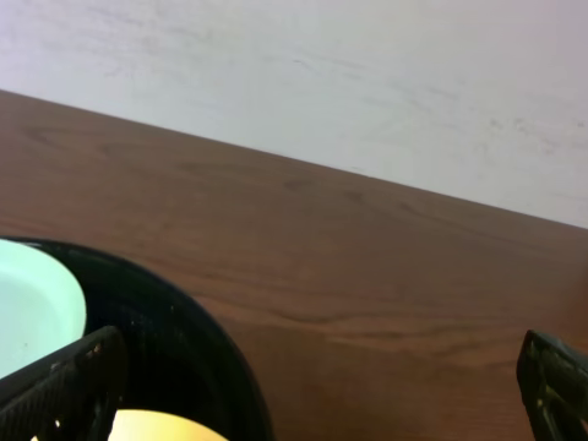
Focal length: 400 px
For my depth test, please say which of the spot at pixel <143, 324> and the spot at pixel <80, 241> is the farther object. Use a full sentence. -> Between the spot at pixel <143, 324> and the spot at pixel <80, 241>, the more distant from the lens is the spot at pixel <80, 241>.
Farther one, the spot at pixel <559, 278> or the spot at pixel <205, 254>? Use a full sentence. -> Of the spot at pixel <559, 278> and the spot at pixel <205, 254>, the more distant from the viewpoint is the spot at pixel <559, 278>.
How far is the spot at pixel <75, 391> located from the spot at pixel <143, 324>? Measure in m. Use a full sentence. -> The real-world distance between the spot at pixel <75, 391> and the spot at pixel <143, 324> is approximately 0.220 meters.
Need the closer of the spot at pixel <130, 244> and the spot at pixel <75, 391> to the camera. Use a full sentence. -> Looking at the spot at pixel <130, 244> and the spot at pixel <75, 391>, the camera sits closer to the spot at pixel <75, 391>.
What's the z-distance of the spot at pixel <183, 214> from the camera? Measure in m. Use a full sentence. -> Along the camera's viewing axis, the spot at pixel <183, 214> is 0.427 meters out.
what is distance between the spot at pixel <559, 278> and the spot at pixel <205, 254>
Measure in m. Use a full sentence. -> The distance of the spot at pixel <559, 278> from the spot at pixel <205, 254> is about 0.439 meters.
